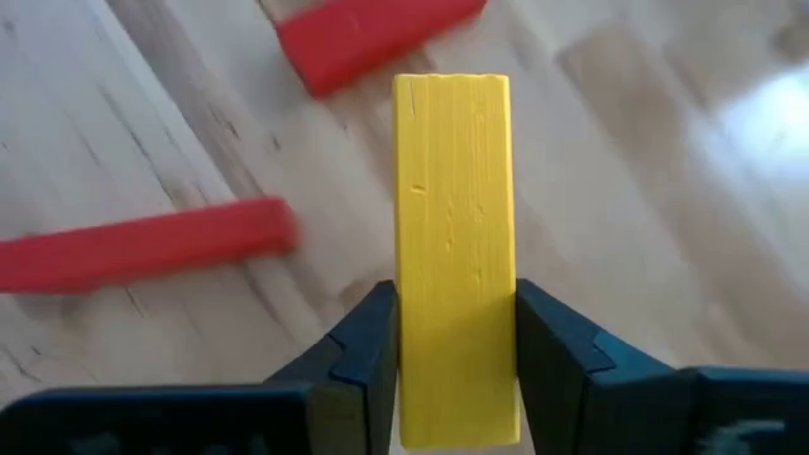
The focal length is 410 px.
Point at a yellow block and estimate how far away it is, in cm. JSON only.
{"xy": [456, 279], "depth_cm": 10.2}
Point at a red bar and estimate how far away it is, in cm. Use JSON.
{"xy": [73, 260], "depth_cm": 11.5}
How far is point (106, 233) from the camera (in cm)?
11.7
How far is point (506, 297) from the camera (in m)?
0.094
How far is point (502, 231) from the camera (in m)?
0.102
